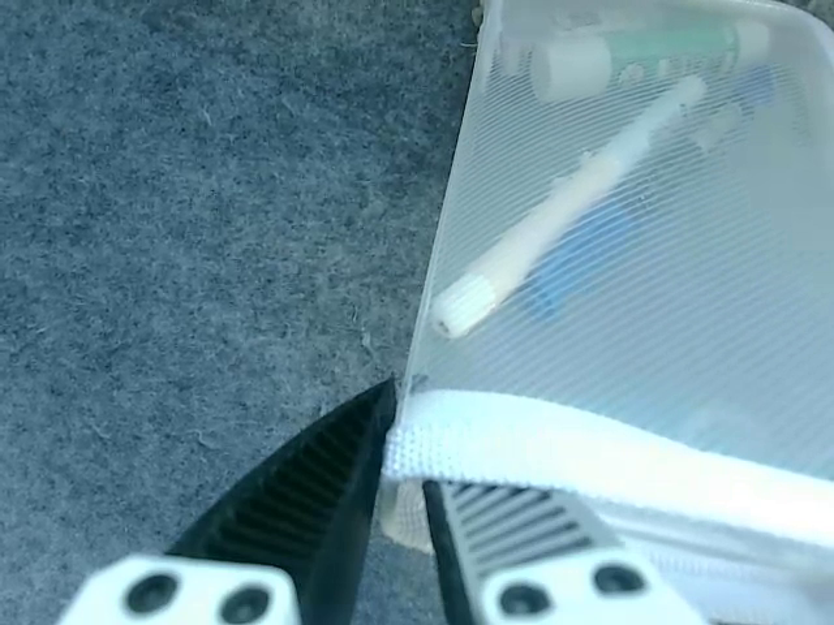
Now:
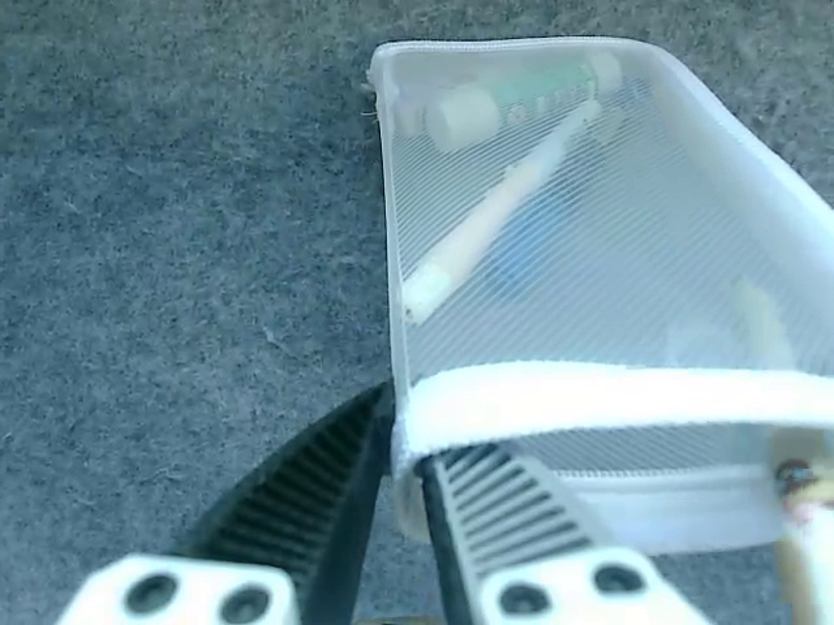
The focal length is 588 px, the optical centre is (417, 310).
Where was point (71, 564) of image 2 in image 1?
[58, 489]
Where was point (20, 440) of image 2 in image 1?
[52, 340]
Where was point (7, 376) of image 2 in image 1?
[63, 268]
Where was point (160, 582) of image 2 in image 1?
on the gripper
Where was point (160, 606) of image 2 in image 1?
on the gripper
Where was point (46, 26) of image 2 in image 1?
out of view
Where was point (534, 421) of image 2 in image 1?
moved
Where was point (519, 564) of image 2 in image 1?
on the gripper
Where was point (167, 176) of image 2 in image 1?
[322, 125]
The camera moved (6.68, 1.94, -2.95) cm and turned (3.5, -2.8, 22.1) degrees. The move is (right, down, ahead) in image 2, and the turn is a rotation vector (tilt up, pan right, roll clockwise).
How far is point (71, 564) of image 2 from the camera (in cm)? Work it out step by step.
Same point in image 1: (58, 489)
Lens distortion: small
With the camera's turn undone = (58, 489) rotated by (-3.5, 2.8, -22.1) degrees = (186, 641)
Shift in x = 186 - 71 = 115 px
Pixels from centre = 186 - 417 = -231 px
Depth = (focal length × move right - pixels from centre × move ahead) / shift = (588 × 6.68 - (-231) × (-2.95)) / 115 = (3927.84 - 681.45) / 115 = 3246.39 / 115 = 28.2 cm
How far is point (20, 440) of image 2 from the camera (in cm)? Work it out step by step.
Same point in image 1: (52, 340)
Lens distortion: small
With the camera's turn undone = (52, 340) rotated by (-3.5, 2.8, -22.1) degrees = (130, 502)
Shift in x = 130 - 20 = 110 px
Pixels from centre = 130 - 417 = -287 px
Depth = (focal length × move right - pixels from centre × move ahead) / shift = (588 × 6.68 - (-287) × (-2.95)) / 110 = (3927.84 - 846.65) / 110 = 3081.19 / 110 = 28.0 cm
